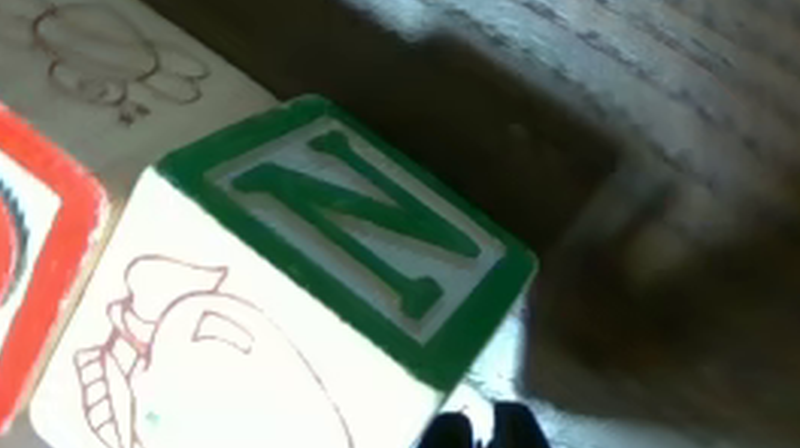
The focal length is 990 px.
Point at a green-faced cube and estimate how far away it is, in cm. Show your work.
Pixel: (304, 289)
Edge pixels: (114, 233), (410, 443)
Size in pixels = sqrt((410 - 114)**2 + (443 - 233)**2) = 363 px
True size ~ 2.9 cm
Distance from the camera = focal length * true size / size in pixels = 990 * 2.9 / 363 = 7.9 cm
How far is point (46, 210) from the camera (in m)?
0.08
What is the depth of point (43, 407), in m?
0.09
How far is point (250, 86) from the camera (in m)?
0.10
